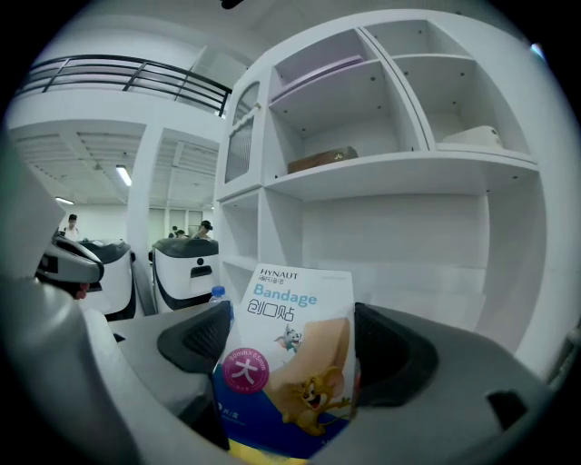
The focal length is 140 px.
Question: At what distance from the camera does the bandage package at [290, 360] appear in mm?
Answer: 63

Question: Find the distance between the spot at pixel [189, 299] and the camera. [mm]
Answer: 774

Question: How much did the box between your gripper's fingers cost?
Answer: I can't tell its price from the photo.

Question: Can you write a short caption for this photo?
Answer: A gripper holds up a box in front of a white shelving unit.

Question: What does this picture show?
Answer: It shows a fisheye view of a bandage box with cartoon characters held between dark gripper fingers, with a white shelving unit behind it and people and white machines in the background on the left.

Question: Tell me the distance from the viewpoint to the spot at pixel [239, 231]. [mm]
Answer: 633

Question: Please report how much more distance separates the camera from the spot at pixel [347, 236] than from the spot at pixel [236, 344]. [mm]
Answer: 458

